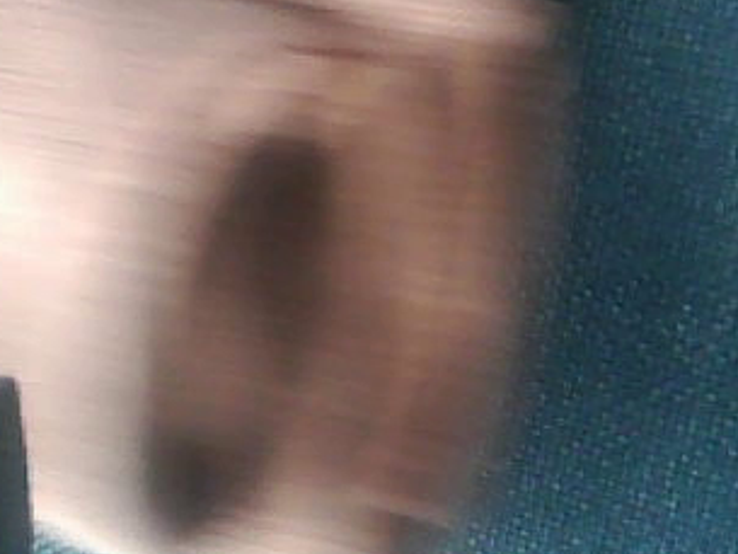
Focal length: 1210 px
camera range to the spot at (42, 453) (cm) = 14.4
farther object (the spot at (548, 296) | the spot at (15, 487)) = spot at (548, 296)
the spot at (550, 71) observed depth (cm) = 14.6
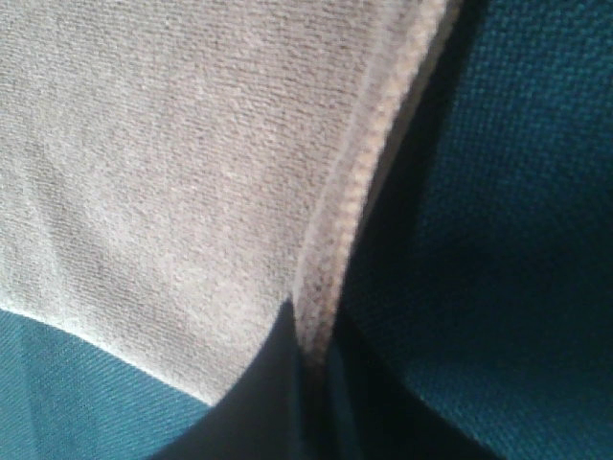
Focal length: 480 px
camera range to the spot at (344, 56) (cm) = 10.4
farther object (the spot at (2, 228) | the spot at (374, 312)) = spot at (2, 228)
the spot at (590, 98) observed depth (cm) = 8.3
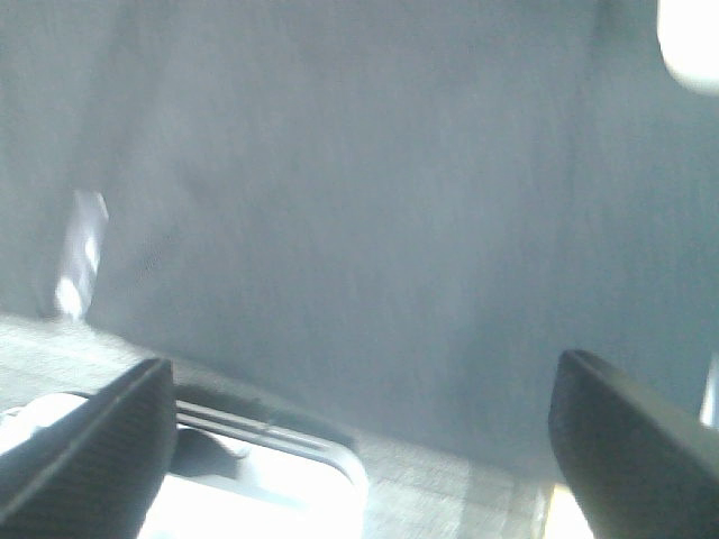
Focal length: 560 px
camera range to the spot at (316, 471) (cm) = 36.2
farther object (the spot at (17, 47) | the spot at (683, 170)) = spot at (17, 47)
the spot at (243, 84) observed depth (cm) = 40.8
